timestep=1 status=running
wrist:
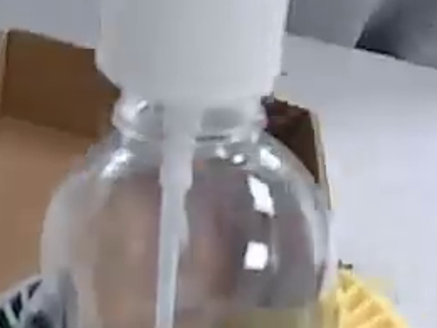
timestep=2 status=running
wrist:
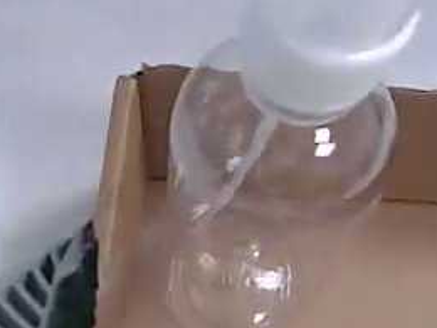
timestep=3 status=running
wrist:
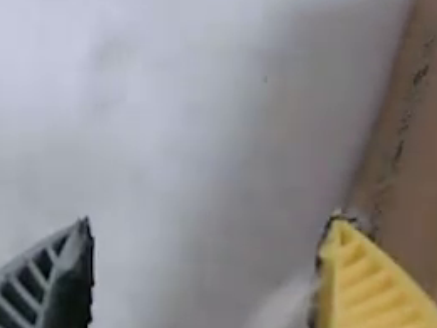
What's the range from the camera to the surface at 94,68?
It's about 0.192 m away.

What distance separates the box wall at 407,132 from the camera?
Roughly 0.179 m from the viewpoint.

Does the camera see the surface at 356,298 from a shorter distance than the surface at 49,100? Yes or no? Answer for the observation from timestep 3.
Yes

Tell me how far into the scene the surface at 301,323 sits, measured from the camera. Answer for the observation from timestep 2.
About 0.214 m from the camera.

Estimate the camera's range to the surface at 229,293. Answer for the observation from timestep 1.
Close to 0.094 m.

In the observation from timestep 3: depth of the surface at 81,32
I'd estimate 0.194 m.

